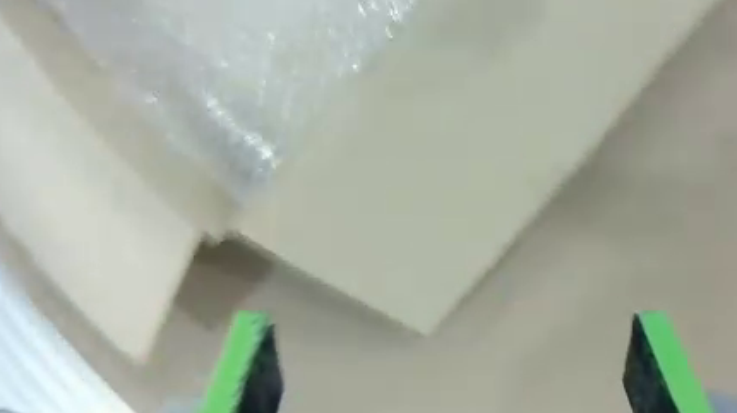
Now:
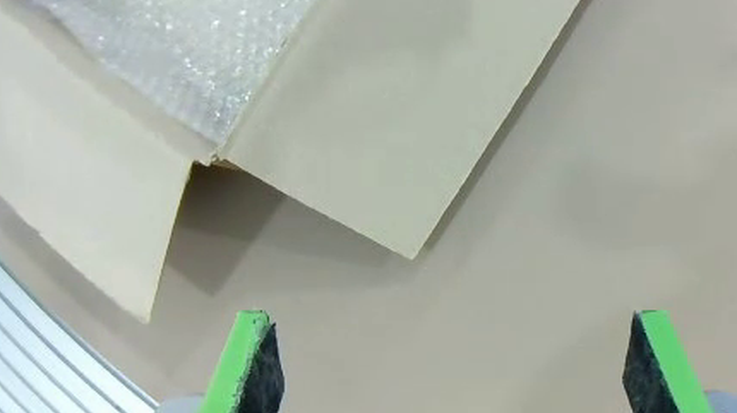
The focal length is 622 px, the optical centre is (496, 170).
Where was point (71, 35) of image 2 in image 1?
[78, 42]
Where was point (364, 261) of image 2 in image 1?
[378, 327]
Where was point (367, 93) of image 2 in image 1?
[408, 177]
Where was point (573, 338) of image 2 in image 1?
out of view
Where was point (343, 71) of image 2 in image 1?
[384, 153]
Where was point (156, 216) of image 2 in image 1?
[162, 281]
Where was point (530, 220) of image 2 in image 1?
[559, 308]
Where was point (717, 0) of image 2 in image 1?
out of view
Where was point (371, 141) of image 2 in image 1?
[405, 227]
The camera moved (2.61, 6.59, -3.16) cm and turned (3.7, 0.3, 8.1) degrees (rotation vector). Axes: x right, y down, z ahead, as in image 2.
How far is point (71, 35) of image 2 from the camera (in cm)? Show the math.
Same point in image 1: (78, 42)
Lens distortion: too large to triangulate
Estimated depth ≈ 31.9 cm
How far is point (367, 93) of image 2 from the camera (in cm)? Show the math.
Same point in image 1: (408, 177)
Lens distortion: small
With the camera's turn undone = (408, 177) rotated by (-3.7, -0.3, -8.1) degrees = (409, 230)
Disparity in y = 230 - 93 = 137 px
Pixels from centre = 230 - 170 = 60 px
Depth = (focal length · move down - pixels from centre · move ahead) / disparity = (622 · 6.59 - 60 · (-3.16)) / 137 = (4098.98 - (-189.6)) / 137 = 4288.58 / 137 = 31.3 cm
